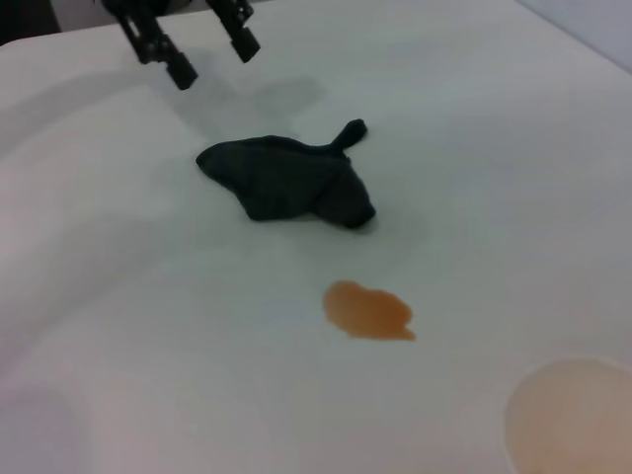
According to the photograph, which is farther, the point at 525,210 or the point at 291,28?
the point at 291,28

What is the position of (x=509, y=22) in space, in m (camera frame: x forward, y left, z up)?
(0.668, -0.206, 0.240)

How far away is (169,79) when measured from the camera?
1.930 ft

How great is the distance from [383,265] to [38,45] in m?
0.489

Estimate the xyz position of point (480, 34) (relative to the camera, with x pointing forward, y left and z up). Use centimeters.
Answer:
(64.7, -16.9, 22.0)

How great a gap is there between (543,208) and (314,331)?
19.6cm

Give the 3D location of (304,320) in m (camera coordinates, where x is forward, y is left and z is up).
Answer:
(0.355, 0.011, -0.049)

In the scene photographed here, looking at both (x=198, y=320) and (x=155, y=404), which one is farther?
(x=198, y=320)

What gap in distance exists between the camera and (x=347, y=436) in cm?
29.8

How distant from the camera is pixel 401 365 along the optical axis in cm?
32.9

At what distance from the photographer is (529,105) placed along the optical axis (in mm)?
535

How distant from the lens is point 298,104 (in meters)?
0.546

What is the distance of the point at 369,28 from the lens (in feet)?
2.181

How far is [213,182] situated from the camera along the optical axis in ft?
1.510

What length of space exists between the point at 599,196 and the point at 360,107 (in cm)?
21.4

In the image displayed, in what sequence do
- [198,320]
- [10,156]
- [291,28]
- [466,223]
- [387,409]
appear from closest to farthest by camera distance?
[387,409]
[198,320]
[466,223]
[10,156]
[291,28]

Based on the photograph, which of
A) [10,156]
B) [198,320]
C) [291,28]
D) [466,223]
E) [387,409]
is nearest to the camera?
[387,409]

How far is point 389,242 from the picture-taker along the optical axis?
40.4cm

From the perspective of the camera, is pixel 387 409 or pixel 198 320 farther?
pixel 198 320

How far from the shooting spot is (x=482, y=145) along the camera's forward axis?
48.9cm

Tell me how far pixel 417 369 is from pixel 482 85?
0.336m

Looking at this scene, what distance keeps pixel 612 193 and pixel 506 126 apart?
0.108m

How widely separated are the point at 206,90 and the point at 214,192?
0.531ft
